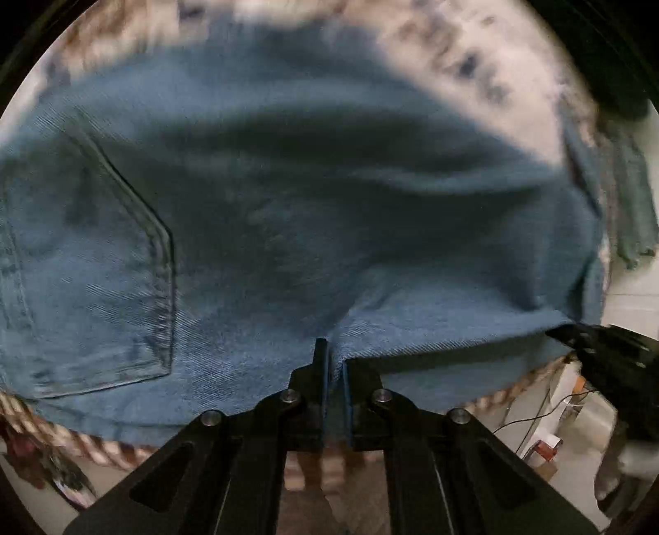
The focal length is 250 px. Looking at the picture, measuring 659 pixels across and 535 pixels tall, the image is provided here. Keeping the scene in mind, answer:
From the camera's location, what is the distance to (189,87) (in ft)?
0.303

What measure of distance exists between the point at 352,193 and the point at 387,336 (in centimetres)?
8.0

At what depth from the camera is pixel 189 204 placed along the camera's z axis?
112 millimetres

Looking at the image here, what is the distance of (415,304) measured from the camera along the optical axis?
146mm

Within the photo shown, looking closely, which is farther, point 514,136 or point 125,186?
point 514,136

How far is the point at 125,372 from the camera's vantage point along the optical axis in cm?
11.5

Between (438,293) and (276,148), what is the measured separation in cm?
12.8

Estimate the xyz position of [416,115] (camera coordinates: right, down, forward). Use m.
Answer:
(0.052, -0.101, 0.125)

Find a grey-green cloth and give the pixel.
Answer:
[634,206]

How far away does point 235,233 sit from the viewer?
12.1 cm

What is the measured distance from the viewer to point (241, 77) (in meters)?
0.099

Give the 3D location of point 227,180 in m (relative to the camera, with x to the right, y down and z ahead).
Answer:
(-0.053, -0.050, 0.112)

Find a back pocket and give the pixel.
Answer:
(103, 268)

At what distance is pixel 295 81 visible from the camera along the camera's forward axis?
10.6 cm

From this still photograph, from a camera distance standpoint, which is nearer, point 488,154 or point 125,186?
point 125,186

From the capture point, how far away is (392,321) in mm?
139

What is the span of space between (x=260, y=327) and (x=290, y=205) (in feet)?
0.219

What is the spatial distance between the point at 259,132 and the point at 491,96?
0.199 metres
